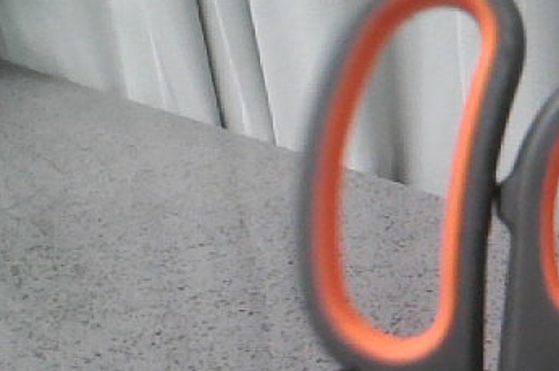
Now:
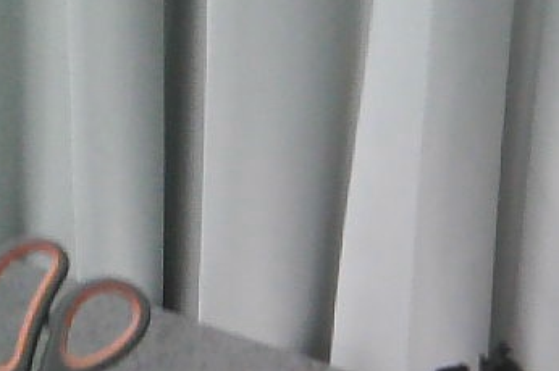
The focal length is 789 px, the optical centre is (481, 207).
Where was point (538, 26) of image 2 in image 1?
out of view
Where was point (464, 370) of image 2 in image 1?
on the gripper
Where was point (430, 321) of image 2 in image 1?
out of view
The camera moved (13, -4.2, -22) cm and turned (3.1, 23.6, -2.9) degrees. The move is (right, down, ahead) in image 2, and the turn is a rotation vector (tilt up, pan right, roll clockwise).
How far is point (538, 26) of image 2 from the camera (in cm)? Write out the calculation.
In image 1: out of view, so can't triangulate
Depth by eye ~ 53.7 cm
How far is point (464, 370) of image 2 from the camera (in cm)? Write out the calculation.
In image 1: it moves with the camera, so can't triangulate
Depth by eye ~ 11.5 cm
